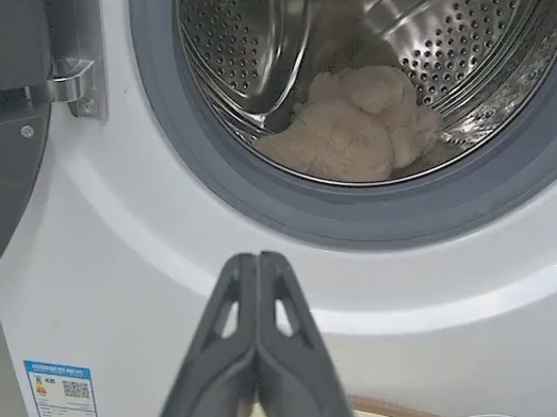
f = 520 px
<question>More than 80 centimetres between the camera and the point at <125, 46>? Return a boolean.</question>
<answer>false</answer>
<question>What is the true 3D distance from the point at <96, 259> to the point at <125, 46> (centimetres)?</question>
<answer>17.7 centimetres or so.</answer>
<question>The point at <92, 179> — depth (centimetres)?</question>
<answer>Around 40.7 centimetres.</answer>
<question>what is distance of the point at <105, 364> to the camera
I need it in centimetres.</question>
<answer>The camera is 50.3 centimetres from the point at <105, 364>.</answer>
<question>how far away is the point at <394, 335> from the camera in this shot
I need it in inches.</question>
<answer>It's 18.1 inches away.</answer>
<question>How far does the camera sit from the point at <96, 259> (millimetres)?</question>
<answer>It's about 434 millimetres away.</answer>
